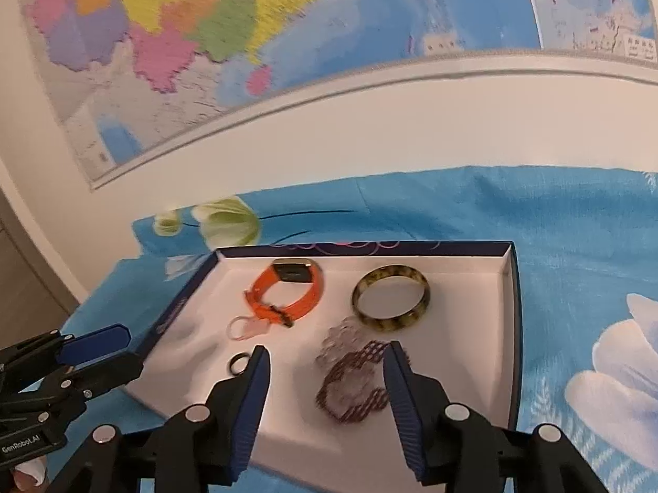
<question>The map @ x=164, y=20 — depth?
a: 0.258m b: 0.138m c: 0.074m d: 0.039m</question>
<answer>a</answer>
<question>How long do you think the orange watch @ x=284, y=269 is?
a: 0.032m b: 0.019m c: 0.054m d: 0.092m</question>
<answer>d</answer>
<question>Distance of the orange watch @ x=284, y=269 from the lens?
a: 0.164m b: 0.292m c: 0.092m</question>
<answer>b</answer>
